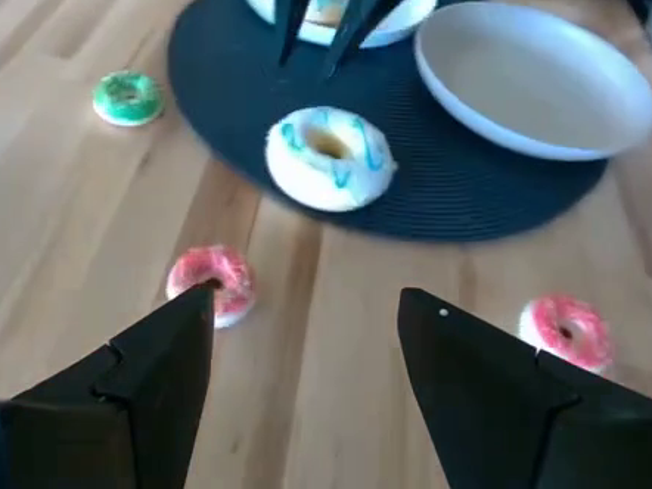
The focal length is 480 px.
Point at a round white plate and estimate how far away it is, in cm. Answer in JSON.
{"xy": [540, 86], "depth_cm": 42.9}
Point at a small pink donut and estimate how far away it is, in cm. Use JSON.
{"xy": [205, 262], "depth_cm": 27.0}
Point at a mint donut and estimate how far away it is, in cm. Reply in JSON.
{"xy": [127, 96], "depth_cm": 34.5}
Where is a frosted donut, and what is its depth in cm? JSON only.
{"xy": [562, 327], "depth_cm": 27.4}
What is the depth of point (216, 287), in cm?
26.7
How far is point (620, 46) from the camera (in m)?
0.508
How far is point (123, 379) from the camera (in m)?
0.063
